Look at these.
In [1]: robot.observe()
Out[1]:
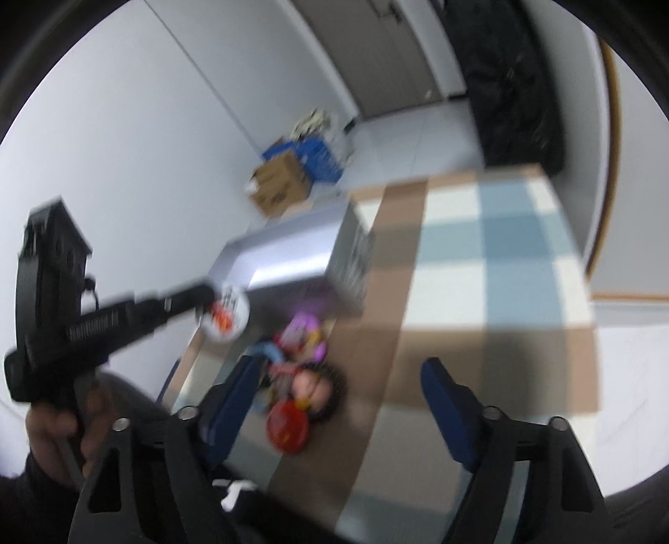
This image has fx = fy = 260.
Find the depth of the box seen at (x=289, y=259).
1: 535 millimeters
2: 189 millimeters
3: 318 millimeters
3
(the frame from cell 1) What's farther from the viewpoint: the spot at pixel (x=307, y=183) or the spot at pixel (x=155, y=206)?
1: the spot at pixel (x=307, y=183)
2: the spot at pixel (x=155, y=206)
1
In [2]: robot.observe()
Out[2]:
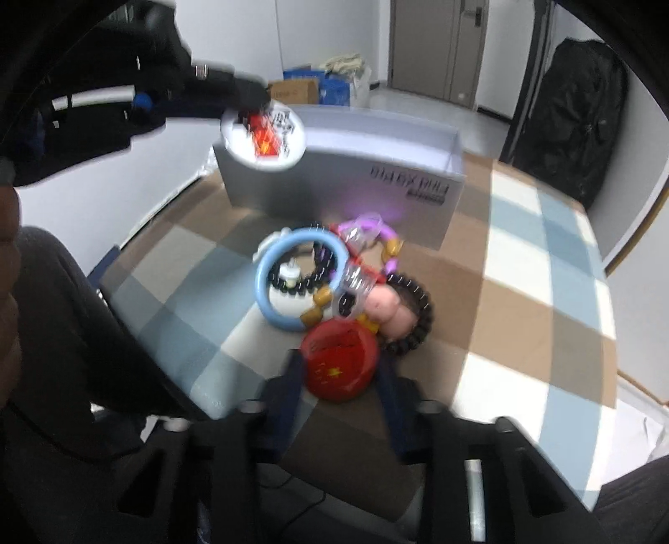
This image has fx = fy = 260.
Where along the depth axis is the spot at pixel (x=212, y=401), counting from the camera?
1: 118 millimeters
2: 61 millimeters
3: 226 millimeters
1
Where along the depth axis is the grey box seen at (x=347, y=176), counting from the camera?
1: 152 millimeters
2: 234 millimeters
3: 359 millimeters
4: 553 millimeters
1
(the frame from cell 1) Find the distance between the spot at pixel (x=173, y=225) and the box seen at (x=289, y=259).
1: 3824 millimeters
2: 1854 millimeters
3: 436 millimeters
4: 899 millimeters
4
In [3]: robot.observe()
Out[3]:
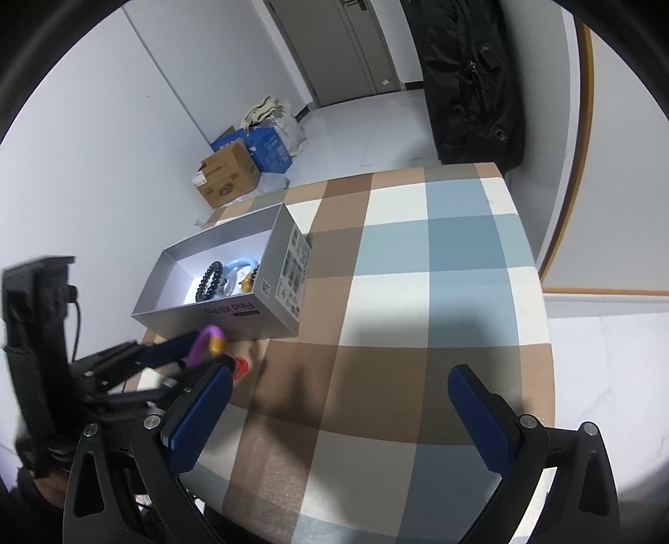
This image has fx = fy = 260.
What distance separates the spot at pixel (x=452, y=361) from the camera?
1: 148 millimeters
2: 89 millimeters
1
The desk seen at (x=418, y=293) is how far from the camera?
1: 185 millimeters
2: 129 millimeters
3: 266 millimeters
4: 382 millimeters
1
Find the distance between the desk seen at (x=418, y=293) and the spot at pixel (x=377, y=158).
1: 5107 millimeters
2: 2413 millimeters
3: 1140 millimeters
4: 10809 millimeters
3
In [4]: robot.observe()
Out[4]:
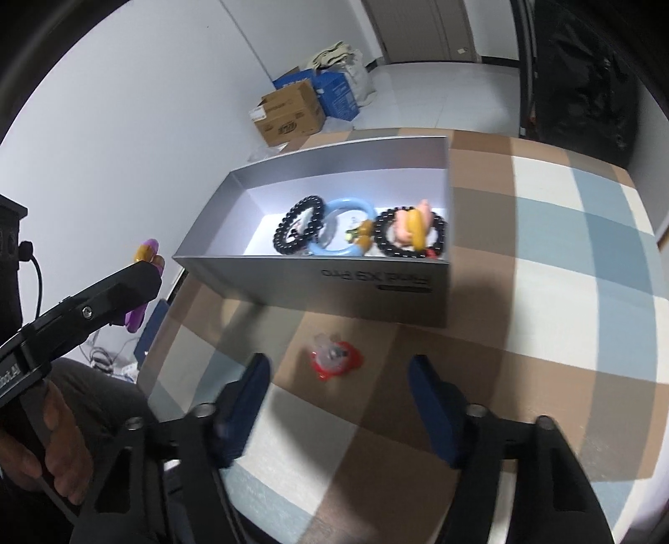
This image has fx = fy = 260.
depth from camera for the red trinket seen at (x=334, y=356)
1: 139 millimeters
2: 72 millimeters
1
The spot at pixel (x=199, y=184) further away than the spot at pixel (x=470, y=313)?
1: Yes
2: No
1
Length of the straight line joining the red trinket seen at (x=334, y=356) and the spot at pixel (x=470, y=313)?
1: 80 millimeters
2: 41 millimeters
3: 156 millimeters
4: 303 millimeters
1
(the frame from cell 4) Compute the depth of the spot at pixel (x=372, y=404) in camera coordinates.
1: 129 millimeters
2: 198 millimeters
1
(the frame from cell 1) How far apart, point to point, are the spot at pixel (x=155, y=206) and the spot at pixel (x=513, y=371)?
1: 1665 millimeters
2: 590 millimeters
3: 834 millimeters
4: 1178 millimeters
4
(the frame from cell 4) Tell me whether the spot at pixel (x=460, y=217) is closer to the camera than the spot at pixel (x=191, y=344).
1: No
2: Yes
2
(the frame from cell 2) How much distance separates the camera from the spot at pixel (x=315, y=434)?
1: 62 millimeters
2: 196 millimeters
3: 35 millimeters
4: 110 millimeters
4
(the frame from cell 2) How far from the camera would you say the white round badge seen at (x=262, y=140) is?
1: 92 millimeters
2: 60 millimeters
1
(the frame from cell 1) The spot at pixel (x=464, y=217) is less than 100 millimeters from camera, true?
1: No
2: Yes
1
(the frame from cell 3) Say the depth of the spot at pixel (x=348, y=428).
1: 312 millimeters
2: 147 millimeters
2
